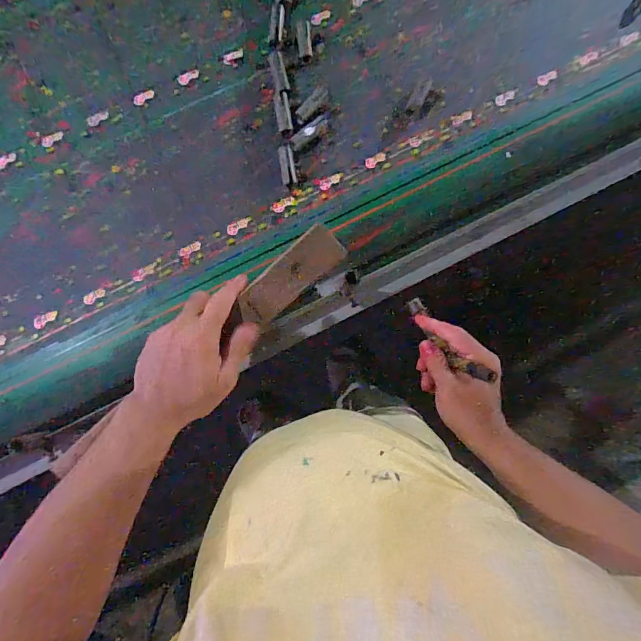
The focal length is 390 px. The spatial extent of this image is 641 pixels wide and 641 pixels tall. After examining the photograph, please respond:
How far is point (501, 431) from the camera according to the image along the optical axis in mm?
425

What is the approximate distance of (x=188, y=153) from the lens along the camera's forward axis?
0.576m

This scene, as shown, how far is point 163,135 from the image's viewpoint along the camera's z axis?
0.577 metres

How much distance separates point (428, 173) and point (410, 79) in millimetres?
162

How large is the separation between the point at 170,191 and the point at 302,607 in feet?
1.741

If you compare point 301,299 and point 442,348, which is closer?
point 442,348

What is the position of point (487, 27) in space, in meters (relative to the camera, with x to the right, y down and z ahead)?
(0.258, -0.458, 0.641)

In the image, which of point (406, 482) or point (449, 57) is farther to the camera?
point (449, 57)

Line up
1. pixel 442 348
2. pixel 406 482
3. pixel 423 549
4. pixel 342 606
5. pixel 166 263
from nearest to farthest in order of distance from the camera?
pixel 342 606, pixel 423 549, pixel 406 482, pixel 442 348, pixel 166 263

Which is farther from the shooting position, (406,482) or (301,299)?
(301,299)

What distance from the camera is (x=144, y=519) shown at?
36.4 cm

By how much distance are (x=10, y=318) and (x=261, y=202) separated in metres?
0.389

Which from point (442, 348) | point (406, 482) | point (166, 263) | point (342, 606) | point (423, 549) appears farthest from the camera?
point (166, 263)

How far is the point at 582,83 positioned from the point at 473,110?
17.7 centimetres

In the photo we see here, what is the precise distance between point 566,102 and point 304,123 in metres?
0.400

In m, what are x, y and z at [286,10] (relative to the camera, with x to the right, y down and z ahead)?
(-0.055, -0.474, 0.606)

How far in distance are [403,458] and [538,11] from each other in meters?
0.717

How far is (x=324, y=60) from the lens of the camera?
604 millimetres

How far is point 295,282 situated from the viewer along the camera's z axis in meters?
0.558

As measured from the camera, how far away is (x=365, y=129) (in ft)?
1.955

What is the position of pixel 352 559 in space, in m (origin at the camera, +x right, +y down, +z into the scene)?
(0.022, 0.171, 0.275)

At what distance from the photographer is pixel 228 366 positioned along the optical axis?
0.387m

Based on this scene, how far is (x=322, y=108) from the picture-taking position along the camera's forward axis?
0.584 metres
